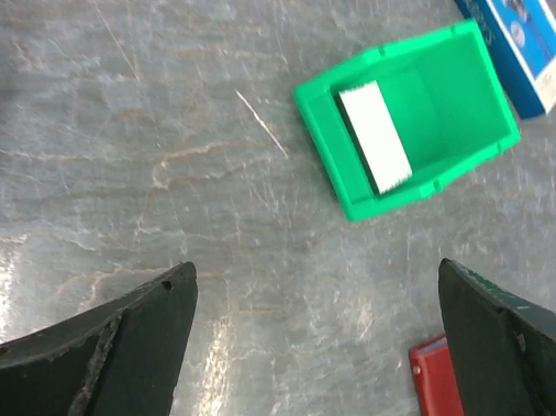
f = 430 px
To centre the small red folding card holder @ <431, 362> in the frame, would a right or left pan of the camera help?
right
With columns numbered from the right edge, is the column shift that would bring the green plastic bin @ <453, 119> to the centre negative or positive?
positive
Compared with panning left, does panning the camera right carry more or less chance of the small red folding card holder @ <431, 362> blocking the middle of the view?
more
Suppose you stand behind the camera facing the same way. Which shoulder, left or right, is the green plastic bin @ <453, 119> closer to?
right
